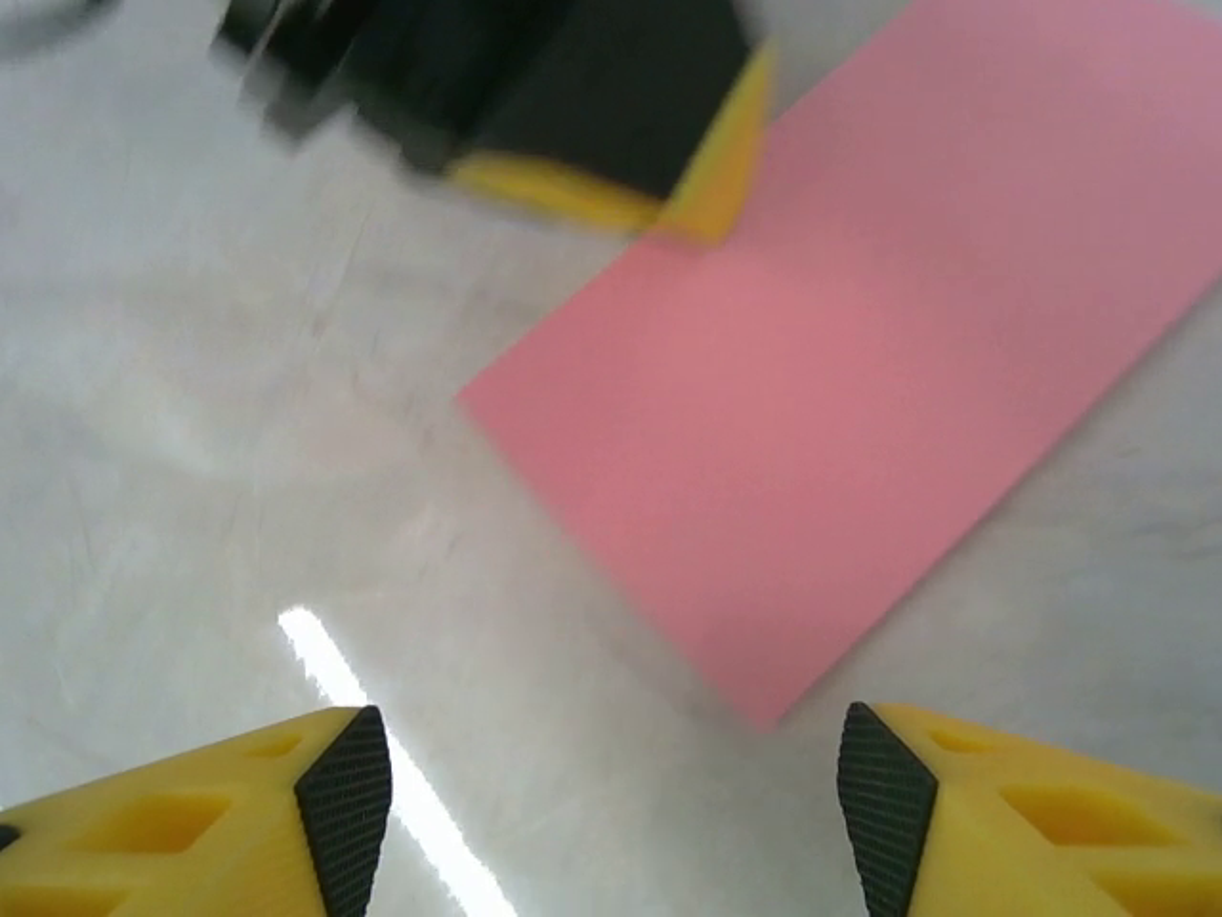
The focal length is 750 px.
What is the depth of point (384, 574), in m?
0.18
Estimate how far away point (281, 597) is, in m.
0.19
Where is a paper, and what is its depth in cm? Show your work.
Location: (770, 421)
Opposite edges: (768, 150), (1051, 445)
Apparent span = √((1051 − 768)² + (445 − 150)²) = 409 px
True span ≈ 10.1 cm
Depth = focal length × true span ÷ apparent span = 750 × 10.1 ÷ 409 = 18.5 cm
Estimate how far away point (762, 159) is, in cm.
19.8
